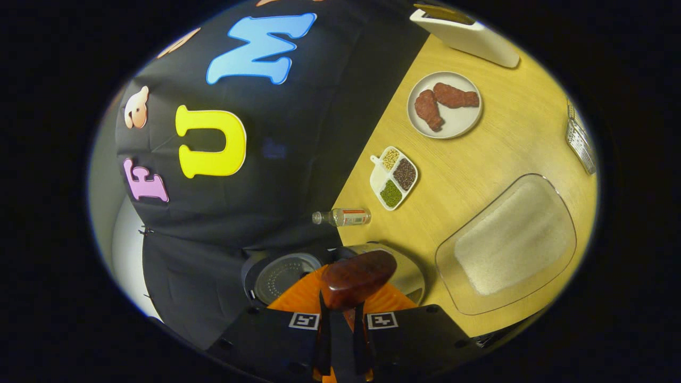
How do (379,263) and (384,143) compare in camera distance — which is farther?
(384,143)

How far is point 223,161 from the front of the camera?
1.674 ft

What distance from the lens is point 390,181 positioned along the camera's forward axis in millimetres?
478

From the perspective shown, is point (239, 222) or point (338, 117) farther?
point (239, 222)

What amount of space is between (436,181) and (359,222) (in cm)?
30.0

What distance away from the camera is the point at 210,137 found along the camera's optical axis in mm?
443

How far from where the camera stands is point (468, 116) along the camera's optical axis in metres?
0.243

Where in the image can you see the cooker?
[407, 272]

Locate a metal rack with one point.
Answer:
(580, 139)

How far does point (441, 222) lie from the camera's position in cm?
33.4

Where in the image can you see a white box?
(468, 34)

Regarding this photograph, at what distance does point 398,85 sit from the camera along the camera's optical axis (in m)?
0.478

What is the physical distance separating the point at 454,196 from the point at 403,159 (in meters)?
0.179

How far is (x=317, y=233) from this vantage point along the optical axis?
0.910 m

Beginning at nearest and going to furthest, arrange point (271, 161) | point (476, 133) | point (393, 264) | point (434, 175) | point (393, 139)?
point (393, 264)
point (476, 133)
point (434, 175)
point (393, 139)
point (271, 161)

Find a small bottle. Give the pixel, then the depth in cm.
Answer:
(343, 217), 52.9 cm

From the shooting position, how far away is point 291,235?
0.865 meters

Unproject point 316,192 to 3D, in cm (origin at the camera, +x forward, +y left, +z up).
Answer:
(75.6, 11.3, 1.0)

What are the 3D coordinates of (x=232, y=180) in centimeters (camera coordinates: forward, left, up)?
(59.2, 44.3, 6.3)

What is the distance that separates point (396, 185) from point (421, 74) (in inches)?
15.49

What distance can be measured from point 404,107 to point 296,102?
1.119ft
